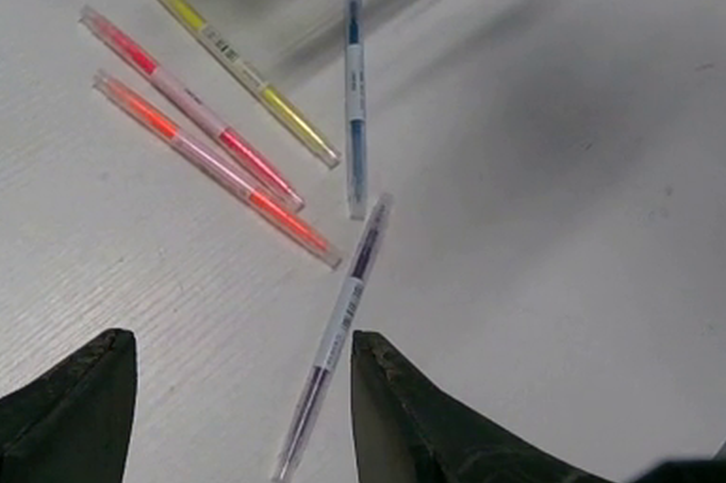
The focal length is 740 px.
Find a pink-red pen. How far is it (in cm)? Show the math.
Location: (165, 82)
Opposite edges: (83, 9), (303, 207)
Size in the image = √((303 − 83)² + (207 − 9)²) = 296 px
Real size ≈ 15.7 cm
Depth = focal length × real size ÷ size in the image = 740 × 15.7 ÷ 296 = 39.2 cm
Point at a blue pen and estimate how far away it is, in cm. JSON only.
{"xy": [353, 53], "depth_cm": 41.1}
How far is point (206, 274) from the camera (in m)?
0.354
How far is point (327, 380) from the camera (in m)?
0.346
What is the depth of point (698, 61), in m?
0.467
